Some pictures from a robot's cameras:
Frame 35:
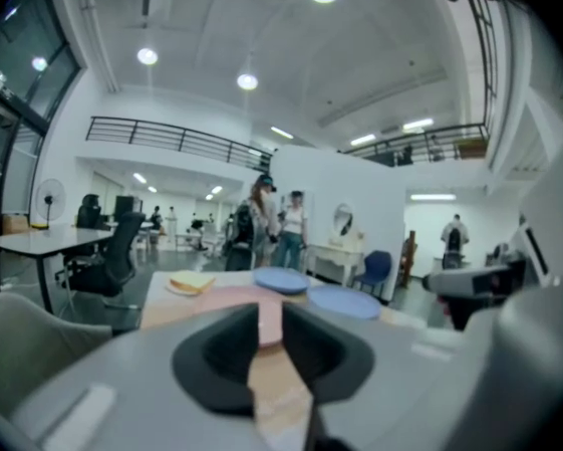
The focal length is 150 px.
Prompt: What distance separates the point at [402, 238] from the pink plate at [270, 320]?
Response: roughly 2.42 metres

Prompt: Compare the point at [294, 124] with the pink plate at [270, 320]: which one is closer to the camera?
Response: the pink plate at [270, 320]

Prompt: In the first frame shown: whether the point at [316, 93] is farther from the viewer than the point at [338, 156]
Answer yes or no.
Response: yes

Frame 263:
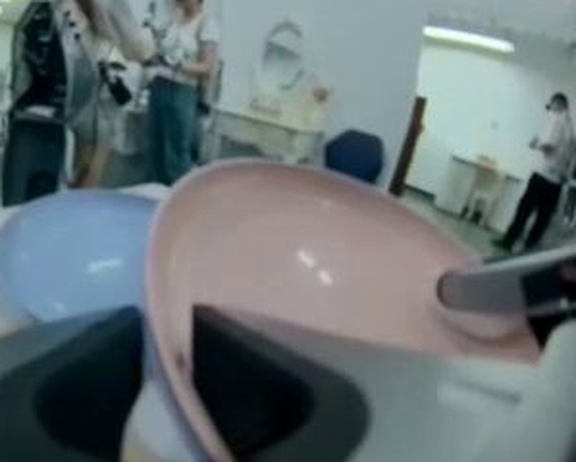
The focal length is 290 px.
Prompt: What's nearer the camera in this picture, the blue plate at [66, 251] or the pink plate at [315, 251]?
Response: the pink plate

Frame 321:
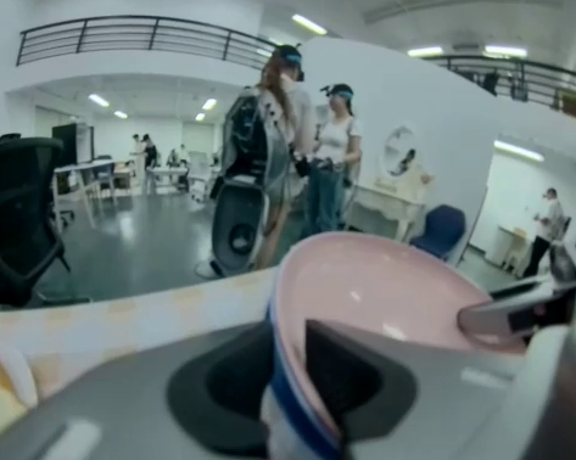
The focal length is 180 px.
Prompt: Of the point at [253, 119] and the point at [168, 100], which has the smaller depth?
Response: the point at [253, 119]

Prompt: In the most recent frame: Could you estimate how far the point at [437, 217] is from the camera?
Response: roughly 1.61 metres

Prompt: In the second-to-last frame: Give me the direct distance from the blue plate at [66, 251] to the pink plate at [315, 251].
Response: roughly 0.25 metres

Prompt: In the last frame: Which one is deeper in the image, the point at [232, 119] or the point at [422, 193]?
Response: the point at [422, 193]

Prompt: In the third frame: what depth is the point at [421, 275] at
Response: roughly 0.19 metres

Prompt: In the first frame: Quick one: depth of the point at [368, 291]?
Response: roughly 2.15 metres

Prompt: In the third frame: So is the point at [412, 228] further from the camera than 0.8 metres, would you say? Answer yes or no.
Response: yes

